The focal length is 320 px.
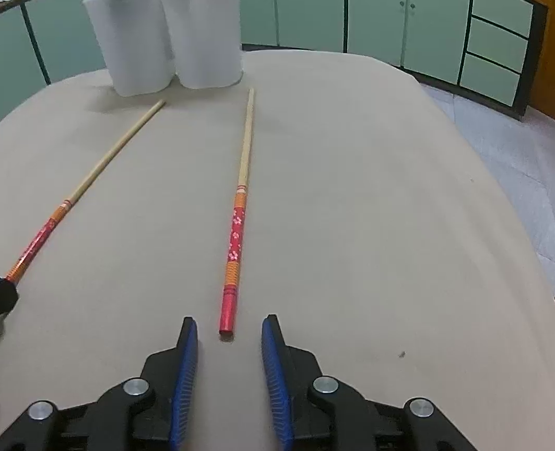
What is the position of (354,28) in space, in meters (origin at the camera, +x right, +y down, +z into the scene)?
(0.515, -1.198, 1.665)

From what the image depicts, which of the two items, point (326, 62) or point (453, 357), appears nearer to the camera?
point (453, 357)

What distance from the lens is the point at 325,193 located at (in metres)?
0.183

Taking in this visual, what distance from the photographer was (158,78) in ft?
0.963

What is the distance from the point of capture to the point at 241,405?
0.339ft

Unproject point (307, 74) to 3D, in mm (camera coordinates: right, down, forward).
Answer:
(37, -163, 321)

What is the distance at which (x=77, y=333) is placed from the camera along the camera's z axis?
4.70 inches

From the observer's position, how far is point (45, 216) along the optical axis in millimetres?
174

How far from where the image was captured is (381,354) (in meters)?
0.117

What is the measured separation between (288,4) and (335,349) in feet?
7.130

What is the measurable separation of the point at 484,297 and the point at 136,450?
6.20 inches

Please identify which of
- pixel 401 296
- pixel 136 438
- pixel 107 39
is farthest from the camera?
pixel 107 39

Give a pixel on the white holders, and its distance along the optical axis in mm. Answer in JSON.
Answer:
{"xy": [172, 34], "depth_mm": 255}

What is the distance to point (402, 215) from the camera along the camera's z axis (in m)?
0.171

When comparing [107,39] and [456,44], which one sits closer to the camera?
[107,39]

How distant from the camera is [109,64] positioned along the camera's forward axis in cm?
27.3

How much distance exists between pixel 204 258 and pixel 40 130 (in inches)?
11.17

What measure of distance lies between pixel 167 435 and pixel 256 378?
5.6 cm
